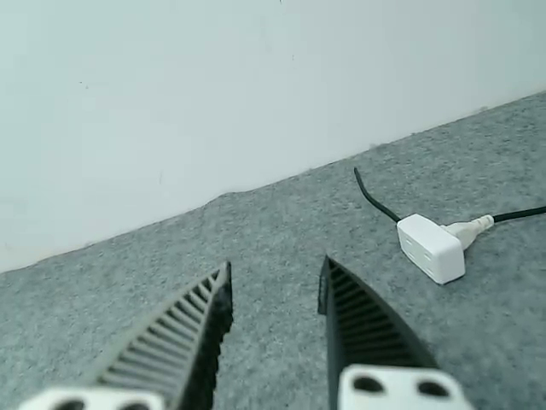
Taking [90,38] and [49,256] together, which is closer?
[90,38]

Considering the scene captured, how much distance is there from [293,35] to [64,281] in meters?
0.358

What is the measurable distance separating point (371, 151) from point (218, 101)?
0.585 feet

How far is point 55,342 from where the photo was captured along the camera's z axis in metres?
0.344

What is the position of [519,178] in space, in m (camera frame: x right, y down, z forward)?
(0.203, -0.021, 0.316)

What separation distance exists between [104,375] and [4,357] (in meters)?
0.357

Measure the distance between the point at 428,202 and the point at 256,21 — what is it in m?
0.232

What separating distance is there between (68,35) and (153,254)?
22.9cm

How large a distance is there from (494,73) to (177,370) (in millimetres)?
439

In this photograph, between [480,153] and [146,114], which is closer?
[480,153]

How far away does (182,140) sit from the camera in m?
0.425

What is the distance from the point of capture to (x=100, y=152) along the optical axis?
0.428 metres

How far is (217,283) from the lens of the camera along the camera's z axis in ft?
0.372

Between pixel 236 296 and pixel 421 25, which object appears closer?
pixel 236 296

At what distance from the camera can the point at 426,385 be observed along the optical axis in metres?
0.075

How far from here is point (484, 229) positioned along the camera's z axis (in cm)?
27.6

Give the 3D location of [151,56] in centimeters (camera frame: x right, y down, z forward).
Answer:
(-11.8, -14.6, 38.2)

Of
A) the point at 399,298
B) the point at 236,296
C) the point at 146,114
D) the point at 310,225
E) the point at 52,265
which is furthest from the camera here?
the point at 52,265

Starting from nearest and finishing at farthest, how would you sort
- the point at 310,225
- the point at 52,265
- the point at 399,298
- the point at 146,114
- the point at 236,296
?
the point at 399,298
the point at 236,296
the point at 310,225
the point at 146,114
the point at 52,265

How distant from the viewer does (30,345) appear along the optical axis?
1.156 ft

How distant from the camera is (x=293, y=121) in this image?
41.9 cm

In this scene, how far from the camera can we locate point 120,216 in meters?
0.468

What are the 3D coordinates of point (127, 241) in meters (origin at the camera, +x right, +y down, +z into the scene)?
(-0.170, 0.043, 0.457)
